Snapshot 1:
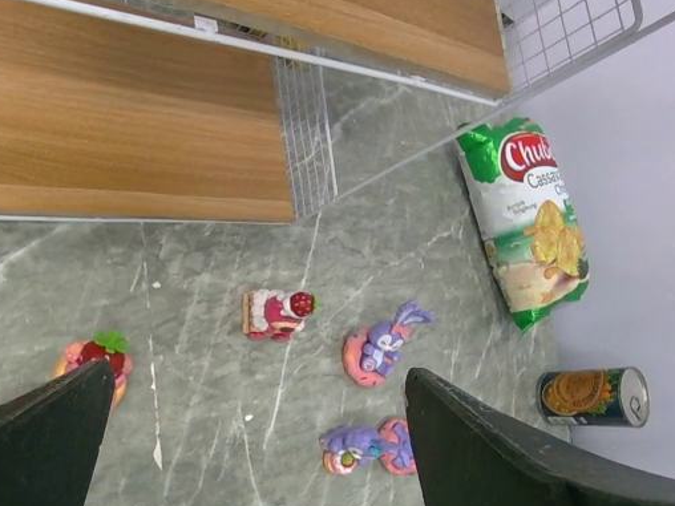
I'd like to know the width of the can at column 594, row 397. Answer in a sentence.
A grasp on the can at column 594, row 397 requires a jaw opening of about 7.2 centimetres.

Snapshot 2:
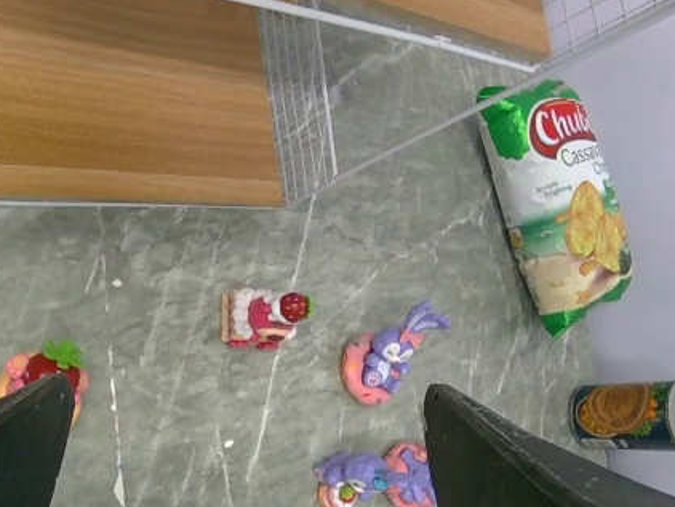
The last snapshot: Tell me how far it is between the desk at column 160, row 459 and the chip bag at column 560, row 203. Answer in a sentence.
The distance of the desk at column 160, row 459 from the chip bag at column 560, row 203 is about 46.9 centimetres.

